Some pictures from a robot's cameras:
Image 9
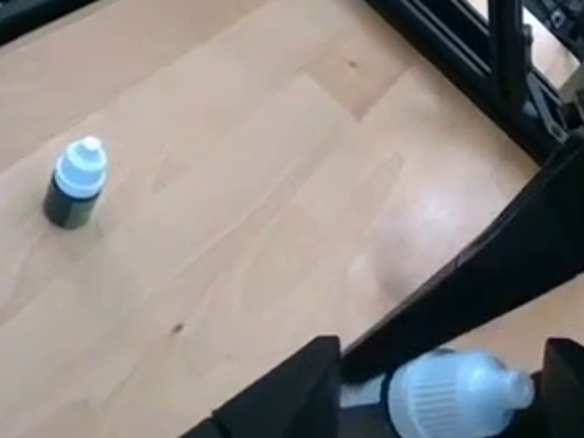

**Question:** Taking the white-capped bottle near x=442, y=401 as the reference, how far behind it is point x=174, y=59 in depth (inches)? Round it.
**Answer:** About 10 inches.

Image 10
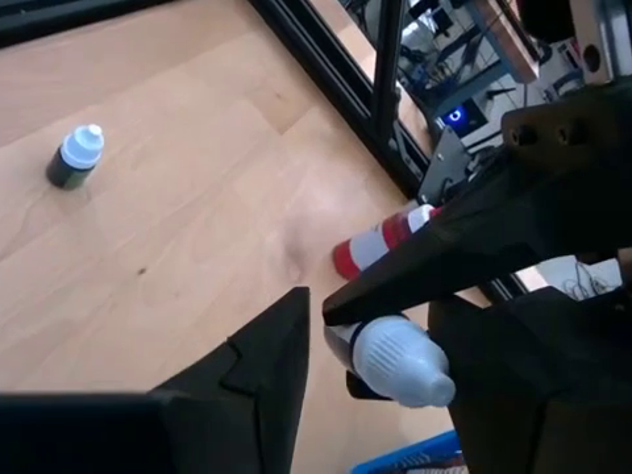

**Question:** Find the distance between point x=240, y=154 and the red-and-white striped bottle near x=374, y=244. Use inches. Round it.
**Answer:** About 5 inches.

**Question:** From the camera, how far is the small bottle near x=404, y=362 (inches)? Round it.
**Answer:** About 4 inches.

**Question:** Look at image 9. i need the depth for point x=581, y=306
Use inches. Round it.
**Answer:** About 16 inches.

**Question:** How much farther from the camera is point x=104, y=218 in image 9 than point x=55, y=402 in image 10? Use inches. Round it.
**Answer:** 10 inches.

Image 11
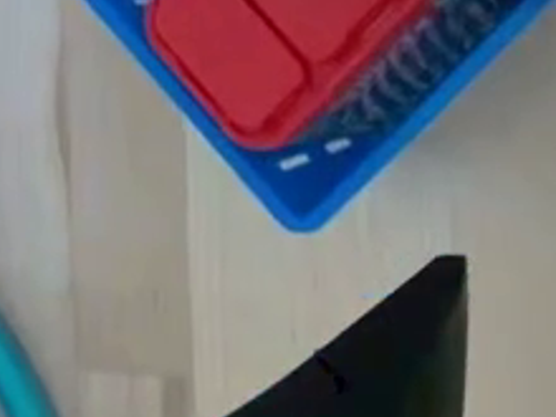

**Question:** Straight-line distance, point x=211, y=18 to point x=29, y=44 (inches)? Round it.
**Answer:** About 6 inches.

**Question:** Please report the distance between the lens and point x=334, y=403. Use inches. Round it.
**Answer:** About 3 inches.

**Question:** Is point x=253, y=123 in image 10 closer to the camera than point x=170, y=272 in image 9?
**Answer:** No.

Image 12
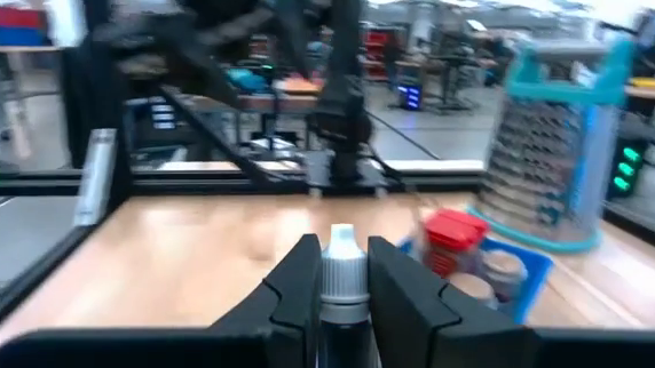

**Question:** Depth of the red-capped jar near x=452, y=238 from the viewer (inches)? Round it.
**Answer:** About 12 inches.

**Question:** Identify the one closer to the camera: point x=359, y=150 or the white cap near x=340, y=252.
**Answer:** The white cap near x=340, y=252.

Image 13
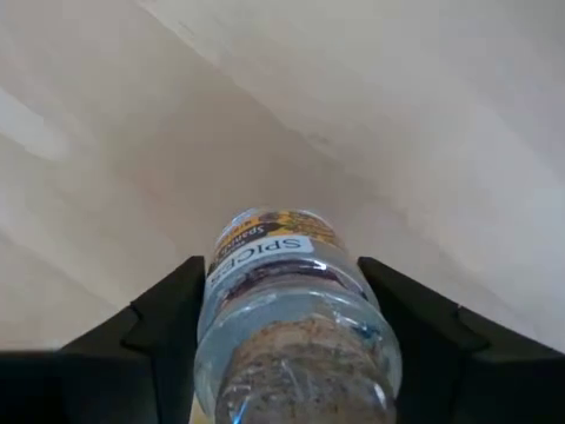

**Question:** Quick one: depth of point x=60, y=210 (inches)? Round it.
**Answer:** About 5 inches.

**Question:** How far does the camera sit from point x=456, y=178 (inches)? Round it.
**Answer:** About 6 inches.

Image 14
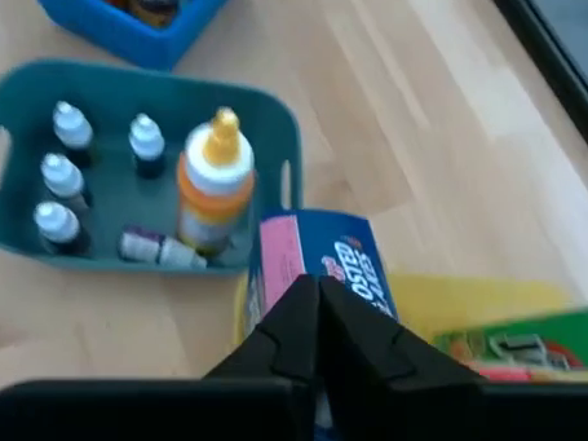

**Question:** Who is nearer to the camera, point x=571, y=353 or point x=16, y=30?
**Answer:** Point x=571, y=353.

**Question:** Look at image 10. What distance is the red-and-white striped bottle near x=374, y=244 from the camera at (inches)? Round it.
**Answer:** About 14 inches.

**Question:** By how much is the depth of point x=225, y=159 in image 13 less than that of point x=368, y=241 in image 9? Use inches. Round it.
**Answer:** 9 inches.

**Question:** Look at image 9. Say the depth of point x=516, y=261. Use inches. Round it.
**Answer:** About 4 inches.

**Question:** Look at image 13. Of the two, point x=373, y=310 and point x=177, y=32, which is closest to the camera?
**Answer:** Point x=373, y=310.

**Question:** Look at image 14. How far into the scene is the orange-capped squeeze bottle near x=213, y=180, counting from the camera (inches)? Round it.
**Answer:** About 7 inches.

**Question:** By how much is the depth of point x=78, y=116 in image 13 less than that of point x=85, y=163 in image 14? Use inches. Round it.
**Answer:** 5 inches.

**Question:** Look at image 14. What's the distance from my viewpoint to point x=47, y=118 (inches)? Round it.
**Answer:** About 9 inches.

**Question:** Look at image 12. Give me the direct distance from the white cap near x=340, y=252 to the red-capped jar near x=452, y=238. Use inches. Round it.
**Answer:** About 9 inches.

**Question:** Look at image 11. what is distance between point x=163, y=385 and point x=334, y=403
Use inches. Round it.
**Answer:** About 10 inches.

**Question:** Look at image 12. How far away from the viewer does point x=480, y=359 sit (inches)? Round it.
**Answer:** About 2 inches.

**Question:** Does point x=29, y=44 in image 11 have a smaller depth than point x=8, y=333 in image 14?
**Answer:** No.

